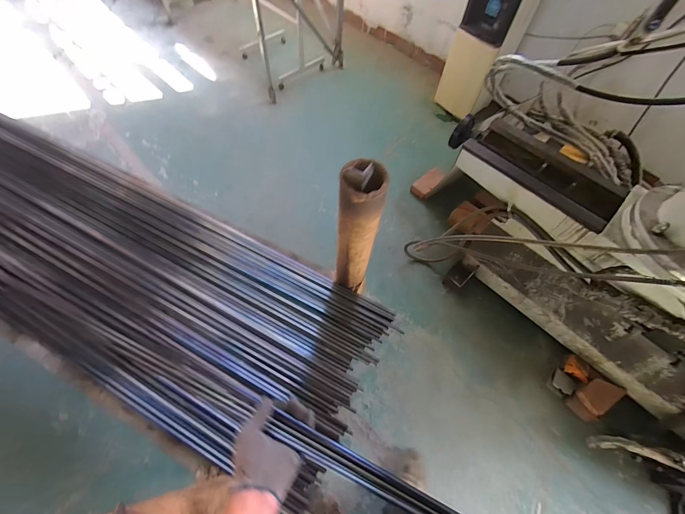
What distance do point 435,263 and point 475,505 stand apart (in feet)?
3.35

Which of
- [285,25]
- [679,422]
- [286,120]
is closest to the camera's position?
[679,422]

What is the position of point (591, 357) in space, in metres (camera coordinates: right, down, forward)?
(1.055, 0.426, 1.302)

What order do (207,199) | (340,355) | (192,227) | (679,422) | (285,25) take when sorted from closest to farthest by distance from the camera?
1. (340,355)
2. (192,227)
3. (679,422)
4. (207,199)
5. (285,25)

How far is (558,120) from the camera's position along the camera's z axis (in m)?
1.51

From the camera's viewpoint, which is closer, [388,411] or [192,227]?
[192,227]

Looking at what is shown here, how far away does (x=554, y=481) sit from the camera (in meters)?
1.19

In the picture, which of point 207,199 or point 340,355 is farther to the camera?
point 207,199

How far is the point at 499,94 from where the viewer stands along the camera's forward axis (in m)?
1.41

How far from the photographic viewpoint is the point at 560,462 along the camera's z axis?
1210mm

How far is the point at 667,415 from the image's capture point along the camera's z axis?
120.1cm

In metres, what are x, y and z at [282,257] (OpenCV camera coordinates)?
(-0.193, 0.002, 0.977)

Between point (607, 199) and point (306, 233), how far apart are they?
143.9 cm

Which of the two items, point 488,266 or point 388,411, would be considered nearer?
point 388,411

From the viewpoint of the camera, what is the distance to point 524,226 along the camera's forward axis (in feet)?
4.26

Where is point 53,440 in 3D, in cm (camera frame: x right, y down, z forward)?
(-115.1, 73.0, 122.5)

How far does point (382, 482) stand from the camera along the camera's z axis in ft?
1.64

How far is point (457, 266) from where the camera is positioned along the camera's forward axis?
60.63 inches

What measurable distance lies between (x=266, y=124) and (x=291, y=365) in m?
2.02

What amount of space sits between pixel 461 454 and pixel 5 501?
1746mm

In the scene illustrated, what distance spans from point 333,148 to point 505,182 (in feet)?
4.97

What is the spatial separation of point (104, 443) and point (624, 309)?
6.292ft

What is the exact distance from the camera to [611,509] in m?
1.14
